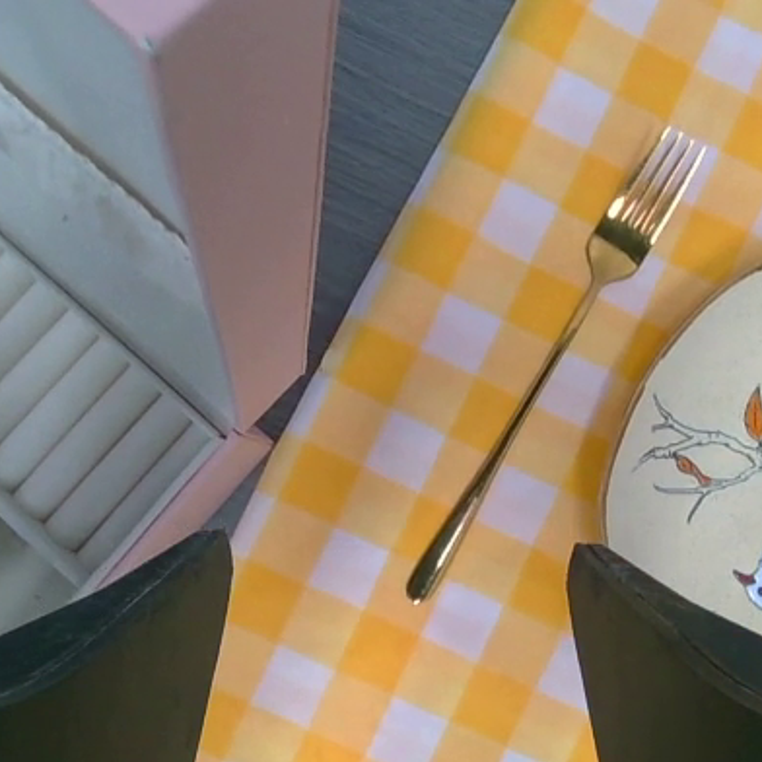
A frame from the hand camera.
1. Scanning this image left to right, as in English, would you reach the gold fork near (624, 234) before or after the centre?
After.
2. If the wrist camera were remounted upside down, on which side of the gold fork near (624, 234) would the gripper show up in its photos, left or right?
Right.
